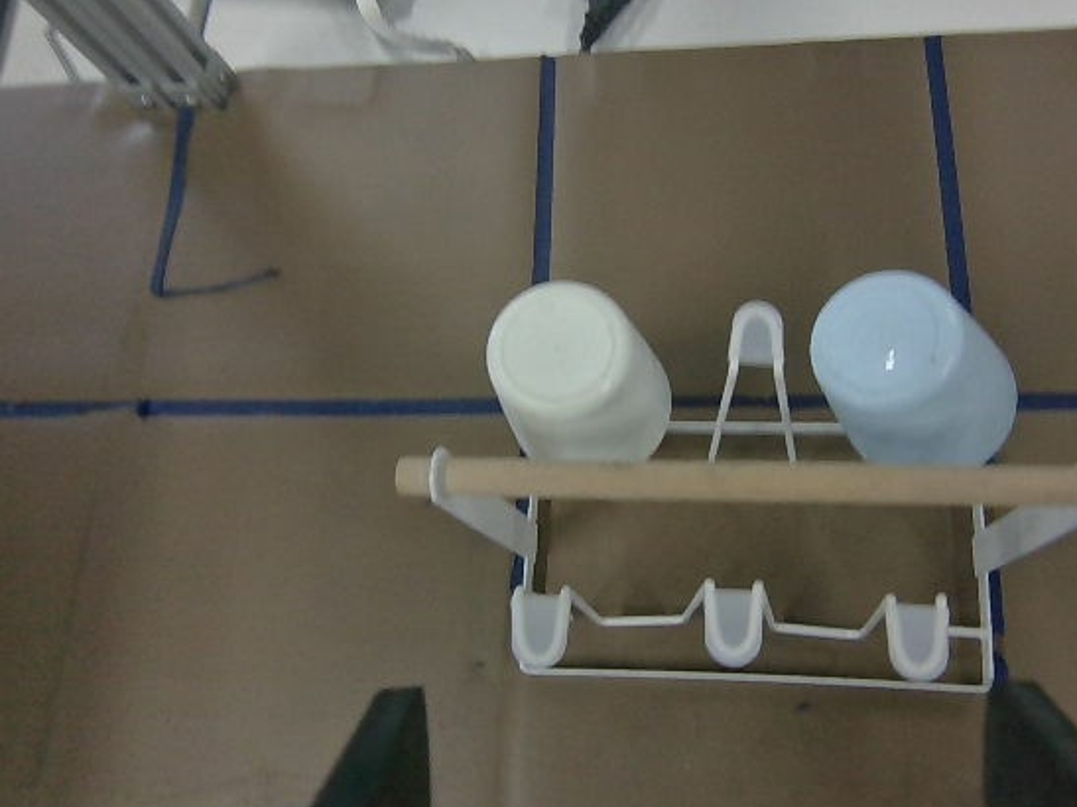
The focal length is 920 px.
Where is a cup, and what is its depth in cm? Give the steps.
Position in the image: (916, 380)
Edges: (839, 417), (986, 332)
Span in pixels = √((986 - 839)² + (417 - 332)²) = 170 px
Actual span ≈ 6.3 cm
Depth = focal length · actual span / span in pixels = 920 · 6.3 / 170 = 34.1 cm
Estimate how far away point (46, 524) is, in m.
0.521
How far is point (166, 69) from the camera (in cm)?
56.4
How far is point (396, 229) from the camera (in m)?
0.556
